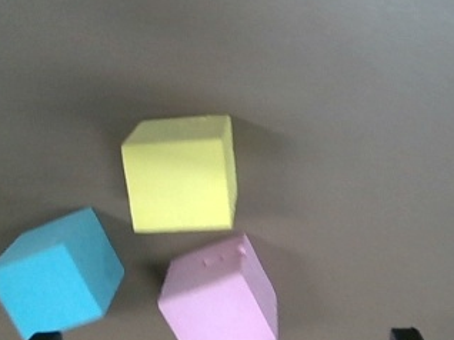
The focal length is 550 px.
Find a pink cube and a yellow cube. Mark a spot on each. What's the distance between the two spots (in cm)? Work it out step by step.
Pink cube: pixel (219, 300), depth ≈ 35.9 cm
Yellow cube: pixel (177, 160), depth ≈ 33.2 cm
Gap across the image ≈ 9.5 cm
Depth gap = 35.9 - 33.2 = 2.7 cm
Total distance = sqrt(gap across the image^2 + depth gap^2) = sqrt(9.5^2 + 2.7^2) = 9.9 cm
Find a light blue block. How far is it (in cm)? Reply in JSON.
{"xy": [56, 279], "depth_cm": 35.9}
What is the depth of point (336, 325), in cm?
43.0
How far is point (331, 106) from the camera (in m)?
0.381
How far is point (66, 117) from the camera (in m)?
0.390
